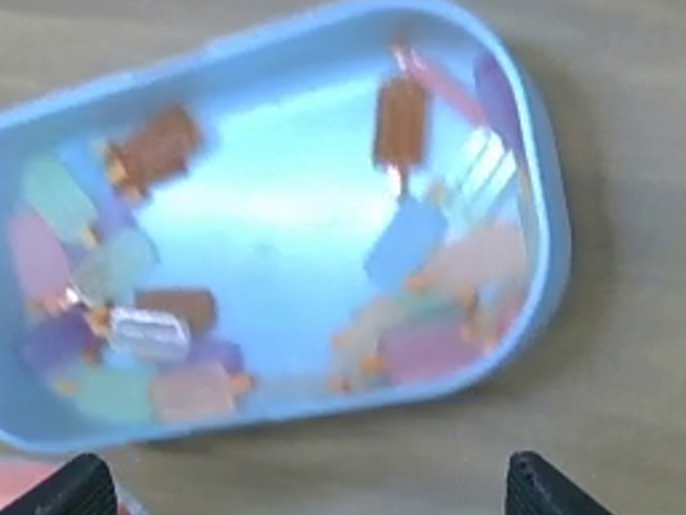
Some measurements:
The point at (673, 190) lies at roughly 0.28 metres from the camera.
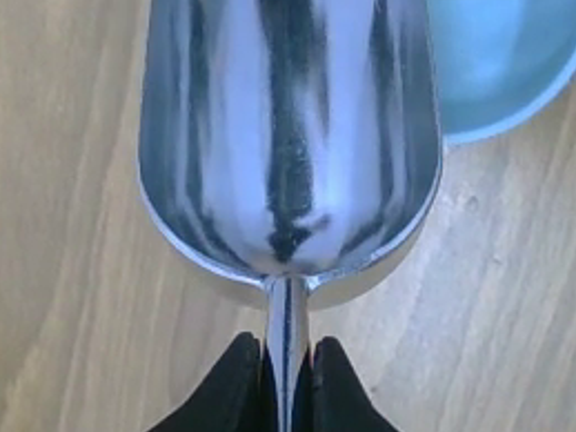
The point at (252, 150) lies at roughly 0.12 metres from the camera.
